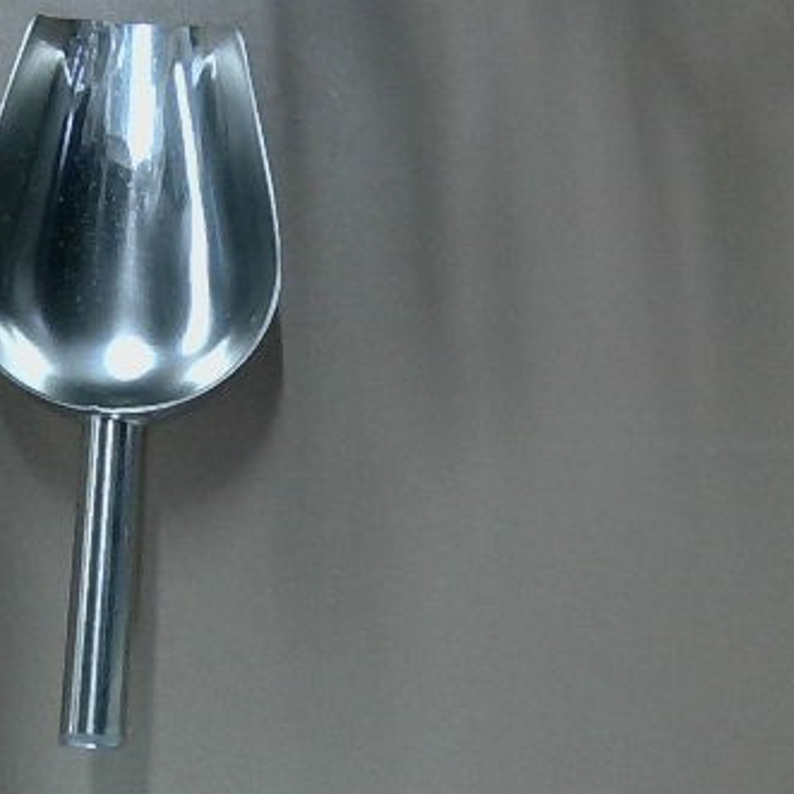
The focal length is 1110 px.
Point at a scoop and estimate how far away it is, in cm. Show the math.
Location: (118, 296)
Edges: (88, 747), (135, 24)
Size in pixels = √((135 - 88)² + (747 - 24)²) = 725 px
Real size ≈ 23.0 cm
Distance from the camera = focal length × real size / size in pixels = 1110 × 23.0 / 725 = 35.2 cm
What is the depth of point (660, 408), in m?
0.374
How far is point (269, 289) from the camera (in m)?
0.334
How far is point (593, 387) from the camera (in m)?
0.374
